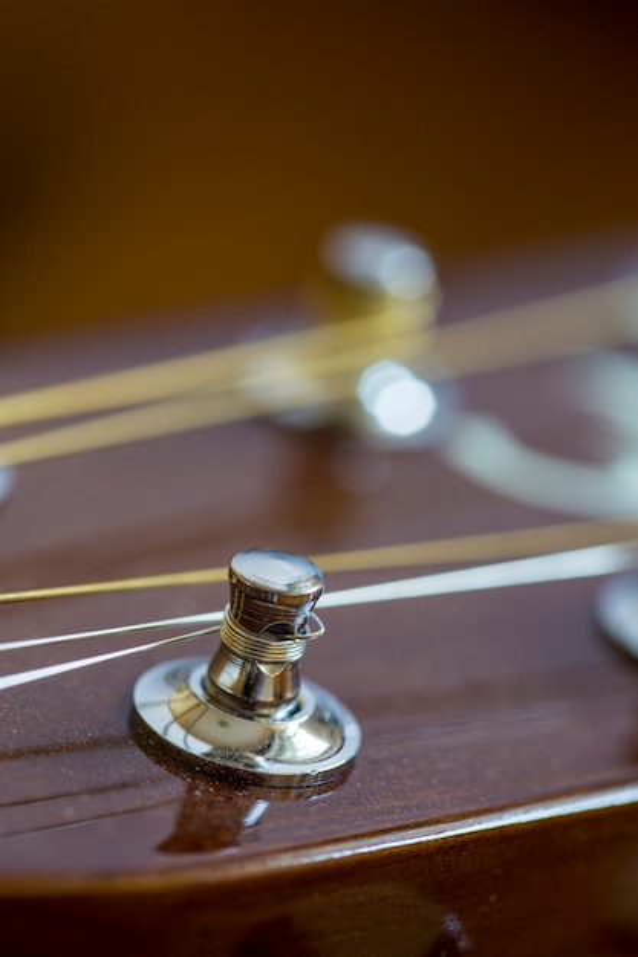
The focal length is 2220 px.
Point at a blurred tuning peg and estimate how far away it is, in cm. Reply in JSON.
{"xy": [369, 343], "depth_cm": 17.4}
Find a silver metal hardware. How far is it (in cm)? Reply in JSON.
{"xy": [253, 685], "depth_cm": 12.3}
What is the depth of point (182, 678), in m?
0.125
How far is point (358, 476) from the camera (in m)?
0.163
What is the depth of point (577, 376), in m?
0.190
